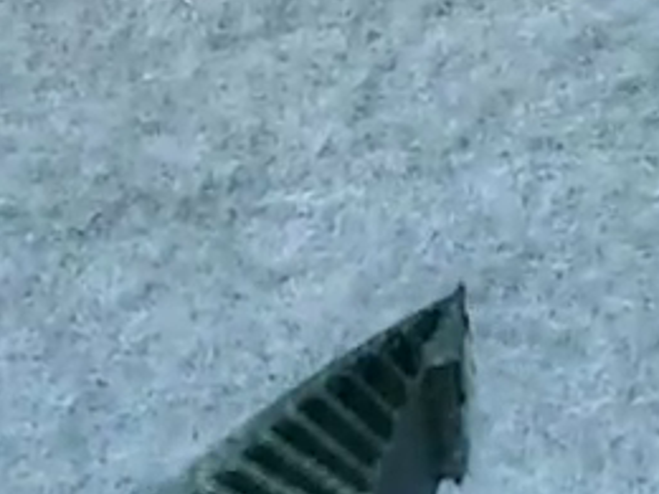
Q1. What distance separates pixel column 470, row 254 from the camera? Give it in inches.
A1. 7.5 in.

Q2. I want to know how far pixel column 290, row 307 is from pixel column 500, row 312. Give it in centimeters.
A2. 3.6 cm.

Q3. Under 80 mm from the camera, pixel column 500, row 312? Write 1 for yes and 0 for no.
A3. 0

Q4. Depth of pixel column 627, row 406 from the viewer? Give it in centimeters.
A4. 17.4 cm.

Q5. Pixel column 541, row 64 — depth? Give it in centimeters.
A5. 19.6 cm.

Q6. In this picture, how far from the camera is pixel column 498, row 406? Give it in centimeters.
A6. 18.1 cm.

